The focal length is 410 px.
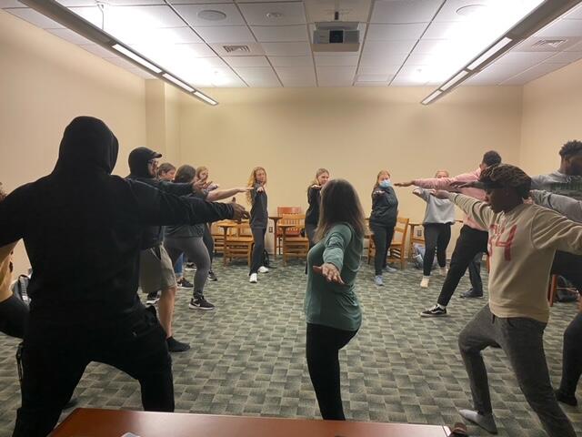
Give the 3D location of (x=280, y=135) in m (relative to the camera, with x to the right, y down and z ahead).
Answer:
(-0.20, -1.63, 8.09)

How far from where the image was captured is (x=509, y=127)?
7.72 metres

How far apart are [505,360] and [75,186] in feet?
10.8

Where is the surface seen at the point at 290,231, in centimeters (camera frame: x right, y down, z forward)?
(-1, 23, 734)

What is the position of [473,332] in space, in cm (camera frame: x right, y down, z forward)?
(97, 61, 219)

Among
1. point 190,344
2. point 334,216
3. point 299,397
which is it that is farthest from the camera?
point 190,344

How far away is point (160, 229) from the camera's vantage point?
302cm

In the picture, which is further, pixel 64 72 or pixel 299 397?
pixel 64 72

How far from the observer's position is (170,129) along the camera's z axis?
786cm

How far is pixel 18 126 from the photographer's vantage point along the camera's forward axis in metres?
4.71

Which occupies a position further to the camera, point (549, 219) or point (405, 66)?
point (405, 66)

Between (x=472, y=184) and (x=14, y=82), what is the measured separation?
191 inches

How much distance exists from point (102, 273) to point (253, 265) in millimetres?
4484

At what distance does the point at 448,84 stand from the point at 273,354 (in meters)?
4.69

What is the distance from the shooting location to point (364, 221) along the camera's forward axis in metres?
2.05

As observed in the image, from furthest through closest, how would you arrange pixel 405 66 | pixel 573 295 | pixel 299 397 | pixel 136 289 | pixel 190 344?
pixel 405 66, pixel 573 295, pixel 190 344, pixel 299 397, pixel 136 289

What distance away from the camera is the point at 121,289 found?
1516 millimetres

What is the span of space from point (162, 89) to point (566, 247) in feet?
23.9

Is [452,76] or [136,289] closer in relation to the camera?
[136,289]

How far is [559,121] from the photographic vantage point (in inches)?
255

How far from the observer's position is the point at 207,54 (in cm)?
572

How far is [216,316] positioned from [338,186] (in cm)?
279

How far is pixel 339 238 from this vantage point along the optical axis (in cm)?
188
